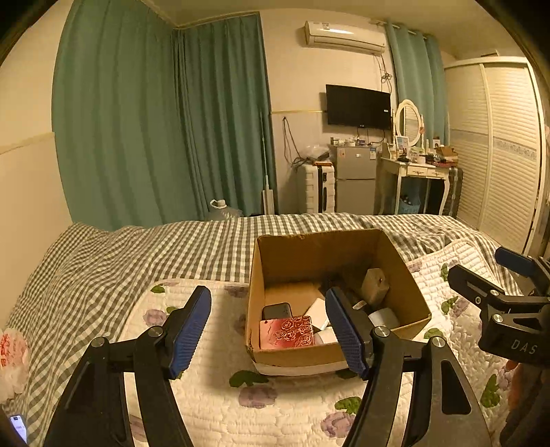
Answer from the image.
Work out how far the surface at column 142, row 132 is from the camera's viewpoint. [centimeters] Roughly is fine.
122 cm
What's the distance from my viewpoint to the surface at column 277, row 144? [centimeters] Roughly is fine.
202 cm
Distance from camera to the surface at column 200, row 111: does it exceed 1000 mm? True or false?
true
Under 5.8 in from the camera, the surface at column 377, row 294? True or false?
false
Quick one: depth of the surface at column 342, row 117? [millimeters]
1786 mm
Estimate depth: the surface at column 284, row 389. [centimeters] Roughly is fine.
23 cm
